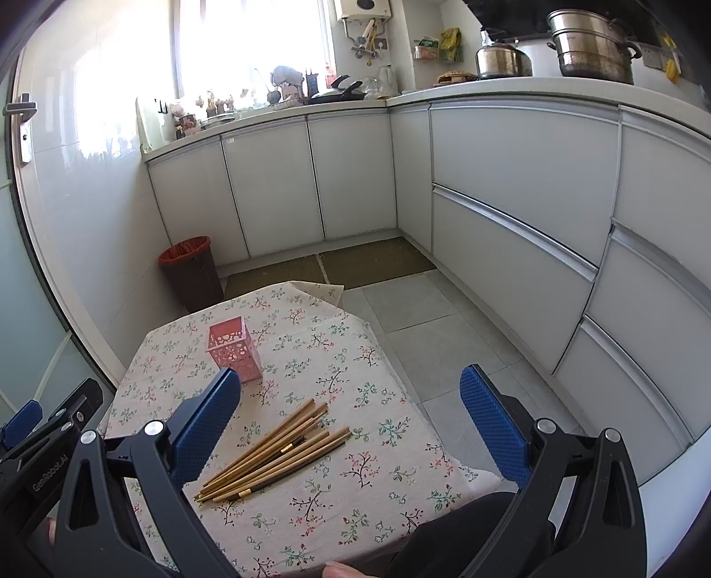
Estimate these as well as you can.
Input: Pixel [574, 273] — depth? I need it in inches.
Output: 17.7
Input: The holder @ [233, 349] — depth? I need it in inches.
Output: 16.8
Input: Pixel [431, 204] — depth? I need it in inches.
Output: 40.6
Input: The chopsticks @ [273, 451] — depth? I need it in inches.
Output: 13.6
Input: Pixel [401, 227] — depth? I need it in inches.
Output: 55.6
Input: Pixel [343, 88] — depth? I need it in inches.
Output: 46.8
